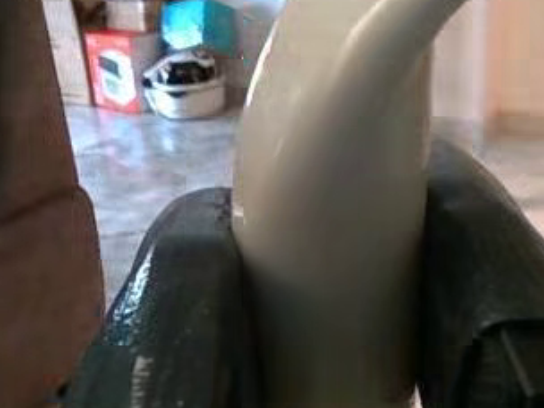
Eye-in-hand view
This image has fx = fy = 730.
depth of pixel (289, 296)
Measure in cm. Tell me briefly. I'd say 7.5 centimeters.
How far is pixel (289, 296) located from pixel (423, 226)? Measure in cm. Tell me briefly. Roughly 1.5 centimeters in a straight line.
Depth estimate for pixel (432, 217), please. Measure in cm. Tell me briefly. I'd estimate 7.6 centimeters.
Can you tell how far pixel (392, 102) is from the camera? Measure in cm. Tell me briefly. Approximately 6.6 centimeters.
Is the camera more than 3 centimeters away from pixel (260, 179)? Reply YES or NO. YES
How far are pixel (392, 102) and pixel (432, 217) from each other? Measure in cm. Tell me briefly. approx 1.6 centimeters
